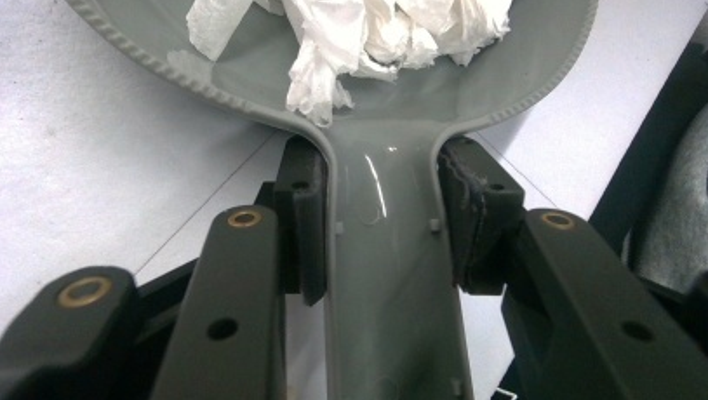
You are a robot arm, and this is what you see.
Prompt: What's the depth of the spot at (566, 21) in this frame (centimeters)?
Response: 10.8

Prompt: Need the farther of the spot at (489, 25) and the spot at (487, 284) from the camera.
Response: spot at (489, 25)

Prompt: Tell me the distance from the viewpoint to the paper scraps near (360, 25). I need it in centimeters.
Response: 10.4

